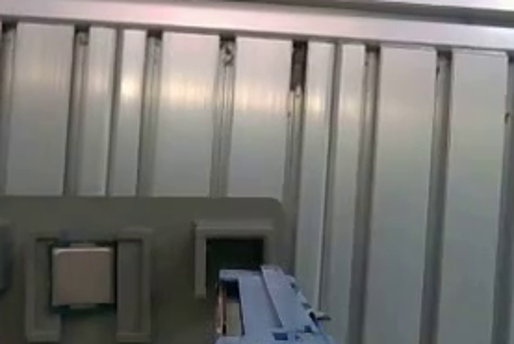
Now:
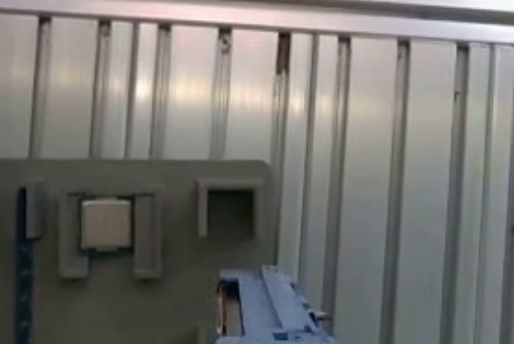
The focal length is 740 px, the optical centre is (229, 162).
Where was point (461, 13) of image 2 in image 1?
[510, 18]
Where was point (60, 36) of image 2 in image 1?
[27, 45]
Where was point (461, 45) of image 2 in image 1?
[513, 56]
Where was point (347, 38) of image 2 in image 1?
[376, 47]
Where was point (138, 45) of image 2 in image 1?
[122, 56]
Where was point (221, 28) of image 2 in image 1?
[223, 36]
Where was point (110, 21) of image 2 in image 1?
[88, 27]
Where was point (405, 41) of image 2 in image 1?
[446, 52]
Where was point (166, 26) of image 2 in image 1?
[156, 34]
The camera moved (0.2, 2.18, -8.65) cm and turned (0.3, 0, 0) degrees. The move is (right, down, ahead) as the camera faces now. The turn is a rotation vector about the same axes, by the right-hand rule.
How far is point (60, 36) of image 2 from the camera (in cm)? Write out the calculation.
Match in image 1: (27, 45)
Lens distortion: small
Without the rotation = (27, 45) rotated by (-0.3, 0, 0) degrees = (27, 49)
Shift in x = 27 - 60 = -33 px
Pixels from centre = 27 - 229 = -202 px
Depth = (focal length * move right - pixels from centre * move ahead) / shift = (740 * 0.2 - (-202) * (-8.65)) / (-33) = (148 - 1747.3) / (-33) = -1599.3 / (-33) = 48.5 cm
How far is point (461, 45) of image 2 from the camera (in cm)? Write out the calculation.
Match in image 1: (513, 56)
Lens distortion: small
Without the rotation = (513, 56) rotated by (-0.3, 0, 0) degrees = (513, 60)
Shift in x = 513 - 461 = 52 px
Pixels from centre = 513 - 229 = 284 px
Depth = (focal length * move right - pixels from centre * move ahead) / shift = (740 * 0.2 - 284 * (-8.65)) / 52 = (148 - (-2456.6)) / 52 = 2604.6 / 52 = 50.1 cm
